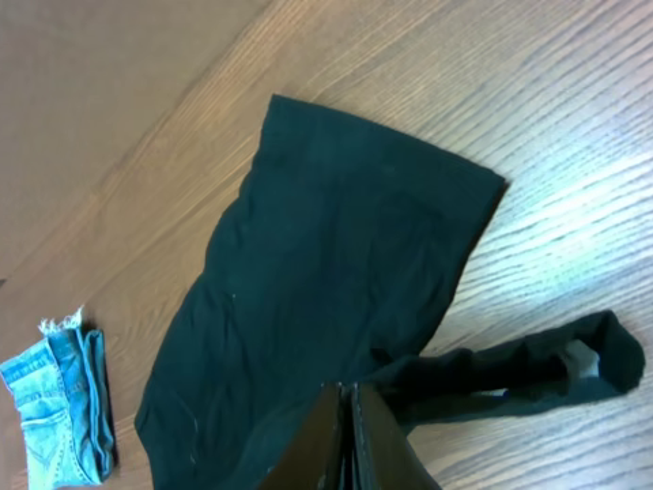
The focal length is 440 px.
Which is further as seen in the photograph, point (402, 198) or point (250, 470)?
point (250, 470)

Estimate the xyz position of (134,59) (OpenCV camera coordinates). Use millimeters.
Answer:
(-234, -227, 544)

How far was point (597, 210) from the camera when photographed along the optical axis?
0.33 meters

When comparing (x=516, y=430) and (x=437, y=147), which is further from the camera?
(x=437, y=147)

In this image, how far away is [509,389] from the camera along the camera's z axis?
35.6cm

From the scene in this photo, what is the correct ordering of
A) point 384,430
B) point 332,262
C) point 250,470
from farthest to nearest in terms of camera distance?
point 250,470 → point 332,262 → point 384,430

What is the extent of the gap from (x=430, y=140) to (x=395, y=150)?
34mm

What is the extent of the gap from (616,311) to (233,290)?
15.61 inches

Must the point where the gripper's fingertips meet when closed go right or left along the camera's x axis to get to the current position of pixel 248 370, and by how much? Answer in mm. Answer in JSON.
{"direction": "left", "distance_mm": 96}

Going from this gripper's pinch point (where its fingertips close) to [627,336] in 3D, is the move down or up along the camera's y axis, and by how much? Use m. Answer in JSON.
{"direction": "down", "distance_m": 0.033}

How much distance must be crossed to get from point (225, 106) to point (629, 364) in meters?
0.52

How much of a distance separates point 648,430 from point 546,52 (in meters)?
0.30

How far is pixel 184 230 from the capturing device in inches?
24.26

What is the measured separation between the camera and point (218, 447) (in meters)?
0.55

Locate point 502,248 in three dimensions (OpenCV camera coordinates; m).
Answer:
(0.150, 0.003, 0.367)

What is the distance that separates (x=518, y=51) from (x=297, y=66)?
24.7 cm

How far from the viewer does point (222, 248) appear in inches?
21.79

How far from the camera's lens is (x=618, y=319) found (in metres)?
0.32

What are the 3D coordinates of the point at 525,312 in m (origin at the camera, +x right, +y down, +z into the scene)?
(0.164, 0.055, 0.354)

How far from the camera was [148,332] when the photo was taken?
2.141 ft

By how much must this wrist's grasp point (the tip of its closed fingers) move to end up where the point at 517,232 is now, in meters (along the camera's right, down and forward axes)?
(0.155, -0.045, 0.265)

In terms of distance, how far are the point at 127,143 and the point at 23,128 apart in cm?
13.5

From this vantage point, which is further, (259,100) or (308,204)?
(259,100)

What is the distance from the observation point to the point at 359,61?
0.46 m

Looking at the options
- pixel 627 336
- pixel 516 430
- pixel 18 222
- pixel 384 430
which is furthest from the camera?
pixel 18 222

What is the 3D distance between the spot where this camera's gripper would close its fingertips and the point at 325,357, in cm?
37.8

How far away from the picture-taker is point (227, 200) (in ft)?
1.86
